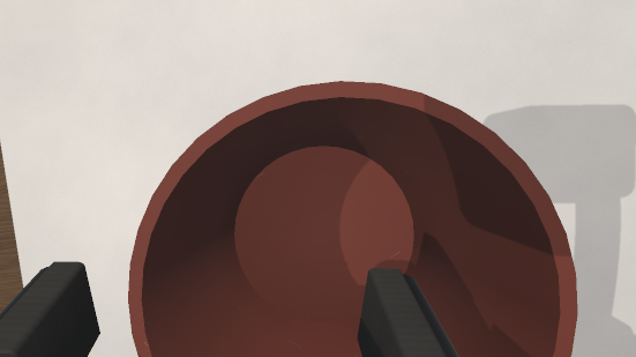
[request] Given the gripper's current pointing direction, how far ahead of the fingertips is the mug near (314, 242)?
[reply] about 6.8 centimetres
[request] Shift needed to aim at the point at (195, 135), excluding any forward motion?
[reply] left 2.4 centimetres, then up 2.0 centimetres
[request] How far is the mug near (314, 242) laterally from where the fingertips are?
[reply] right 3.2 centimetres
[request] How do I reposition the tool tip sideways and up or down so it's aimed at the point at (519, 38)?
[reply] right 11.8 centimetres, then up 6.3 centimetres
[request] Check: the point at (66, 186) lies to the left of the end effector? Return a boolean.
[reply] true
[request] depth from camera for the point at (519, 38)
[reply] about 16.2 centimetres
